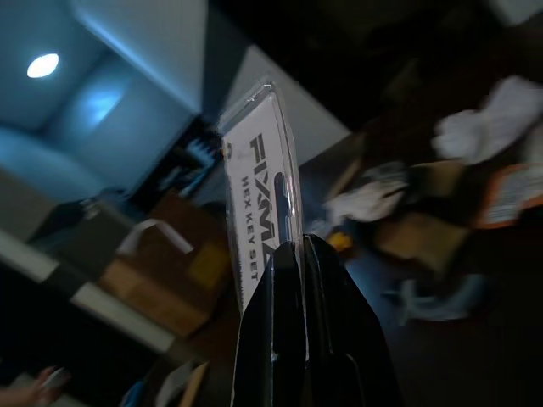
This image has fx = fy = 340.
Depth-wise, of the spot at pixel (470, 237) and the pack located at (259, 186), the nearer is the pack located at (259, 186).
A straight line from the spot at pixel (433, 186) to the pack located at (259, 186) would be 25.2 centimetres long.
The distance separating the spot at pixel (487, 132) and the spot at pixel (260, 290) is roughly 29.8 centimetres.
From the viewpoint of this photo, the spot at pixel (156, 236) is 70.3 centimetres away.
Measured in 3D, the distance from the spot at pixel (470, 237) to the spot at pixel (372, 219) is 8.2 centimetres.
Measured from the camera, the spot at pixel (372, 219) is 31.6 centimetres away.
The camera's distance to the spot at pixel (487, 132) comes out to 29.8 centimetres.
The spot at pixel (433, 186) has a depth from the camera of 33.3 centimetres.
